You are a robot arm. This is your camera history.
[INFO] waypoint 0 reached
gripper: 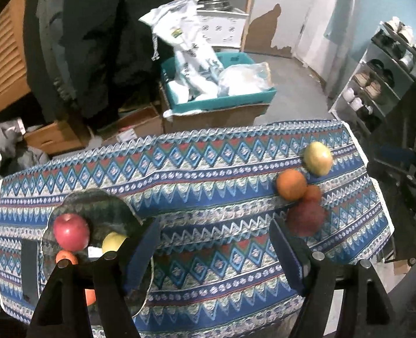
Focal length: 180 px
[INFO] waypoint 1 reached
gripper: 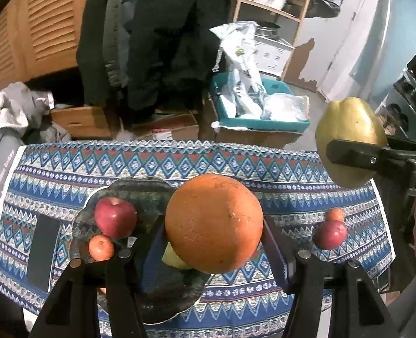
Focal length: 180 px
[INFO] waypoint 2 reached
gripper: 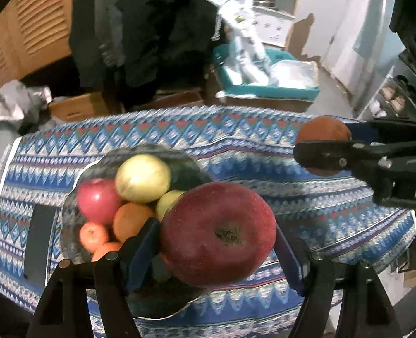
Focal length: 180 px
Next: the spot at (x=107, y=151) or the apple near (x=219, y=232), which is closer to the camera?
The apple near (x=219, y=232).
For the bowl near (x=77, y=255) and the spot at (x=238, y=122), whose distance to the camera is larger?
The spot at (x=238, y=122).
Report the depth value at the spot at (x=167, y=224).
Approx. 9.2 cm.
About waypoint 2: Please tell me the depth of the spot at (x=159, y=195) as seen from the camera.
Approx. 22.7 cm.
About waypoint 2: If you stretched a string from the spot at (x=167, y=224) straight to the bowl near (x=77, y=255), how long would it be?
Approx. 23.6 cm.
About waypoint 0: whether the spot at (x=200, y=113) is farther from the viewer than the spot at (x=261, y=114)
No.
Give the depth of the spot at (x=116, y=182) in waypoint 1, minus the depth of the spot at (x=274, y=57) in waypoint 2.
-30.9 cm.
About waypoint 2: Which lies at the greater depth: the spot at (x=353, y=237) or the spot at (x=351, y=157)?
The spot at (x=353, y=237).
